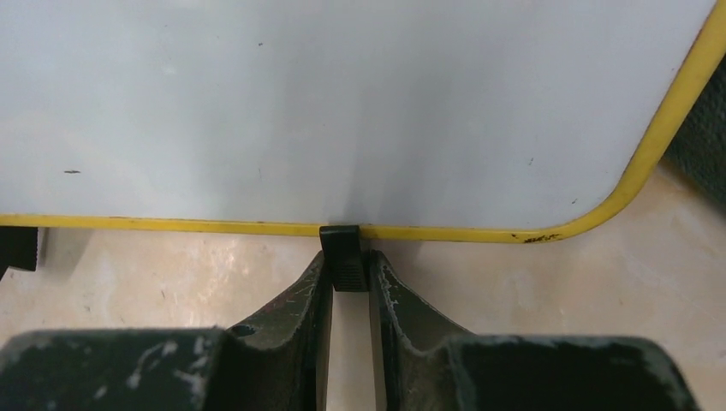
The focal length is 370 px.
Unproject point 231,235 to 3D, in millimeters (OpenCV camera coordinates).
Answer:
(-58, 12, 162)

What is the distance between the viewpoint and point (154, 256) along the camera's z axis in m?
0.166

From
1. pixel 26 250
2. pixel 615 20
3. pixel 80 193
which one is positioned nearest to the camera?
pixel 615 20

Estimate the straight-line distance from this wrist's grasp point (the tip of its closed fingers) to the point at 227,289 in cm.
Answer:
5.7

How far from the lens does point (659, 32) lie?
7.3 cm

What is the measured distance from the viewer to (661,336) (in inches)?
5.25

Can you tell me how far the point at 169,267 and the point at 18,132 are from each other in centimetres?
7.4

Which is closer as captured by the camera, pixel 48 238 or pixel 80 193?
pixel 80 193

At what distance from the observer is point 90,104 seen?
0.102m

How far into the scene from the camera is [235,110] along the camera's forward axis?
0.097m

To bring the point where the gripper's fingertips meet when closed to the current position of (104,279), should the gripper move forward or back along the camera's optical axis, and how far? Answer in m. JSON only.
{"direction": "forward", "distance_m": 0.019}

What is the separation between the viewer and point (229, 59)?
87 mm

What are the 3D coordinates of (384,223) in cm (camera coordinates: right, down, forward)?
(0.7, 0.5, 12.3)

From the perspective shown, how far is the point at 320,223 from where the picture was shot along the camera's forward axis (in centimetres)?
12.6

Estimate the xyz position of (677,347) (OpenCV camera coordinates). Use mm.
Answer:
(114, 50, 132)

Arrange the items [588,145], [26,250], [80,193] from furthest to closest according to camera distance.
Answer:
[26,250], [80,193], [588,145]

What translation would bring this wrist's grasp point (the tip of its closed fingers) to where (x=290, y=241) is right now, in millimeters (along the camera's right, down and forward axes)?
(-27, -6, 9)

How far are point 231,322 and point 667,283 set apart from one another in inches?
6.74

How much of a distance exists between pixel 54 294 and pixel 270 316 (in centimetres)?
15.2

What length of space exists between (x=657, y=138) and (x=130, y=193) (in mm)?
158

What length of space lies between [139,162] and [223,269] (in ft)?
0.201

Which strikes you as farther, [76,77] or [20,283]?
[20,283]

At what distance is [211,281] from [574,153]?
14.5 centimetres

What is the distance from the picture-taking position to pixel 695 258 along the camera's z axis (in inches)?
5.33

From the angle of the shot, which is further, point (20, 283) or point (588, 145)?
point (20, 283)

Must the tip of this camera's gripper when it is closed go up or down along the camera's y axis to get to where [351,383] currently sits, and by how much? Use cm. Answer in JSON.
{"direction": "down", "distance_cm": 4.9}

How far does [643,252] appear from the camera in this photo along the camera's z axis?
0.453 feet
